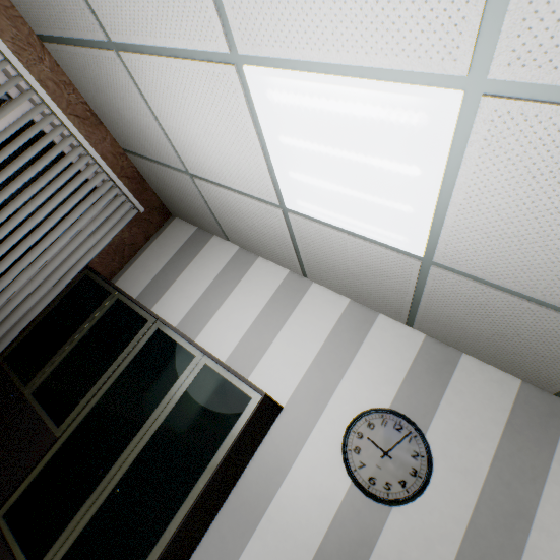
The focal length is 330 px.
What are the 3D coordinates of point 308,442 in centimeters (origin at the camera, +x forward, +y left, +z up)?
(243, -21, -120)

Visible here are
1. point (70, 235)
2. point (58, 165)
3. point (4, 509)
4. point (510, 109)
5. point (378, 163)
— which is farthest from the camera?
point (70, 235)

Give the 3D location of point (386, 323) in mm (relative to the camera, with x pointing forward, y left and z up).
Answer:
(2745, -889, -363)

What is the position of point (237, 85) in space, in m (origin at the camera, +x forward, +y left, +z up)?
(1.58, 0.21, 0.96)

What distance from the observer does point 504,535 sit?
6.44 feet

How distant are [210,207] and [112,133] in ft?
3.76

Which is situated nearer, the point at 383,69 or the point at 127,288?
the point at 383,69

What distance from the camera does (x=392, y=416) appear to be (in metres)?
2.34

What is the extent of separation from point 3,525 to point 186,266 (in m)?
2.38

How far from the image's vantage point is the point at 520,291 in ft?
5.28

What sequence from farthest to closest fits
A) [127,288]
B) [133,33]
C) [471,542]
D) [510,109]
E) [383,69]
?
[127,288], [471,542], [133,33], [383,69], [510,109]

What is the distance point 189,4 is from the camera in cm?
136

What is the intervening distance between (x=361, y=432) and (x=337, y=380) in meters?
0.41

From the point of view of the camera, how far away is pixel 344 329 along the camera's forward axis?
9.19 ft

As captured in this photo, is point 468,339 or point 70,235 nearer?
point 468,339

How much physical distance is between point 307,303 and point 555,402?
1872mm

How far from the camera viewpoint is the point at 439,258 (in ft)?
5.78

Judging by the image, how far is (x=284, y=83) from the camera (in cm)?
141

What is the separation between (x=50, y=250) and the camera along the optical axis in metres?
2.93

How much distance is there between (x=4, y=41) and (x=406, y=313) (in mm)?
3491

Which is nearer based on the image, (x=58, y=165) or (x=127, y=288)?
(x=58, y=165)

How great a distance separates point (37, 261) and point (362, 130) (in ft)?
9.82

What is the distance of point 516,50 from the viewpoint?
2.89 feet
